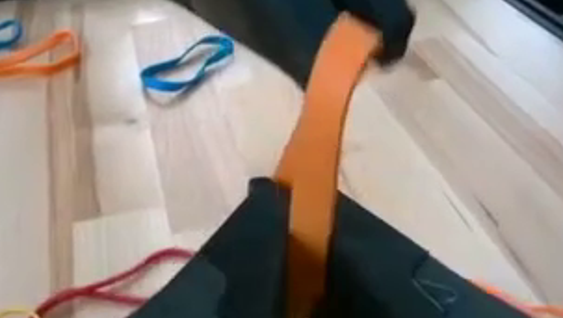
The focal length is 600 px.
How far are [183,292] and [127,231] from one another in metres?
0.217

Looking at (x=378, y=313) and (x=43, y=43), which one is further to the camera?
(x=43, y=43)

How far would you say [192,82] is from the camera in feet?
1.207

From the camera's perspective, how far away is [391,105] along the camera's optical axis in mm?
351

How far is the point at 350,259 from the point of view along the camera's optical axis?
0.251ft

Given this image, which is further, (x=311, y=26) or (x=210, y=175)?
(x=210, y=175)

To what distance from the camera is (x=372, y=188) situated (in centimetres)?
29.6

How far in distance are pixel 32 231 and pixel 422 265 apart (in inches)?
9.50

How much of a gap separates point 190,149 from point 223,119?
0.103 ft

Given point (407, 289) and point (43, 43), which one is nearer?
point (407, 289)

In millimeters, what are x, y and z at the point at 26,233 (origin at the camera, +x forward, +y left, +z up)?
(274, 118, -34)

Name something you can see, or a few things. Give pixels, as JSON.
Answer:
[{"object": "orange rubber band", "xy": [313, 138]}]

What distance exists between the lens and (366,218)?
0.295ft

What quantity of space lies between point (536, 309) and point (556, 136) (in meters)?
0.118

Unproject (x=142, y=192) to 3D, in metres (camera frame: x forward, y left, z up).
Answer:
(0.295, 0.069, -0.016)

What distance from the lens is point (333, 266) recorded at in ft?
0.266

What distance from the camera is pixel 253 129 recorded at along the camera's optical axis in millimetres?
333

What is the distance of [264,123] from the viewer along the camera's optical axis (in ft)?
1.109
